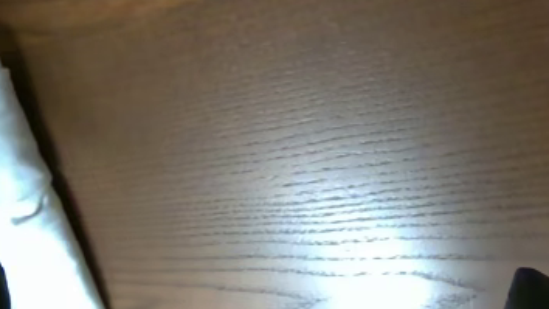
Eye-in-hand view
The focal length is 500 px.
**What's the spatial distance between the surface at (394, 104) and the surface at (11, 216)? (Unit: m)**
about 0.24 metres

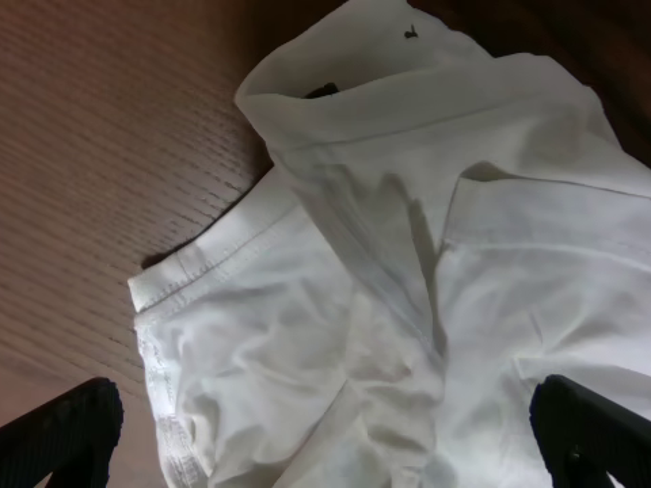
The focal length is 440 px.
**What's the spatial distance between the surface at (200, 209) and the surface at (133, 277)? (Unit: m)**
about 0.04 metres

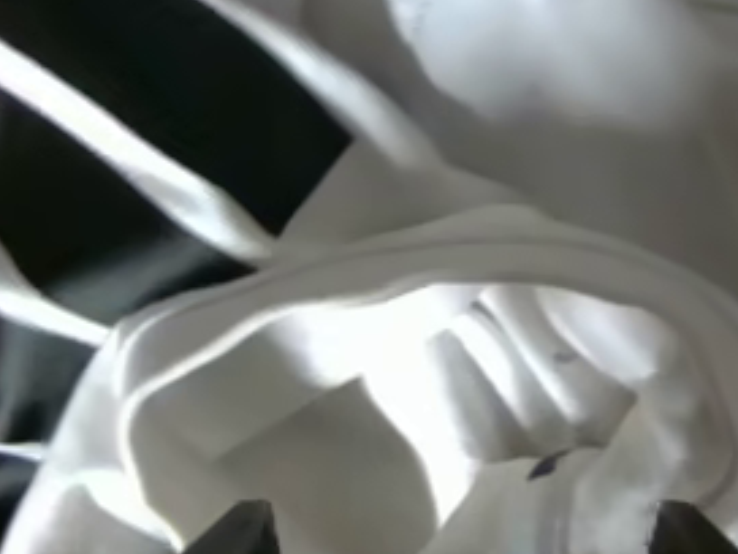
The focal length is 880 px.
**What's the spatial distance between the surface at (676, 539) and the surface at (484, 357)? (Unit: m)**
about 0.05 metres

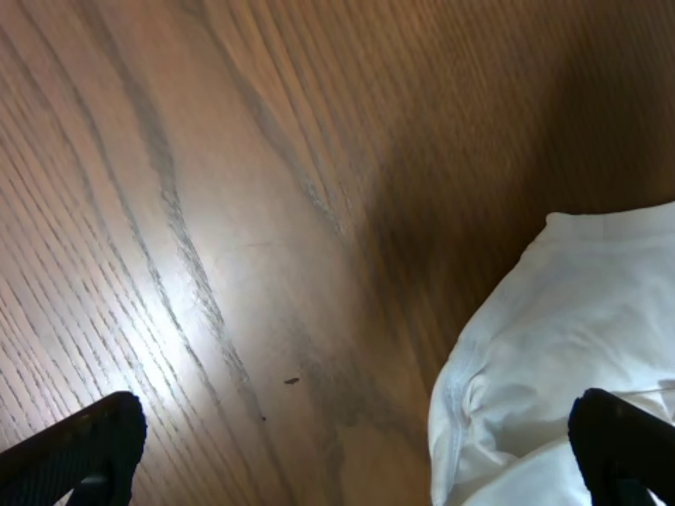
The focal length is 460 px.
**What's the spatial distance between the surface at (125, 144) and the surface at (511, 301)? (Unit: m)**
about 0.19 metres

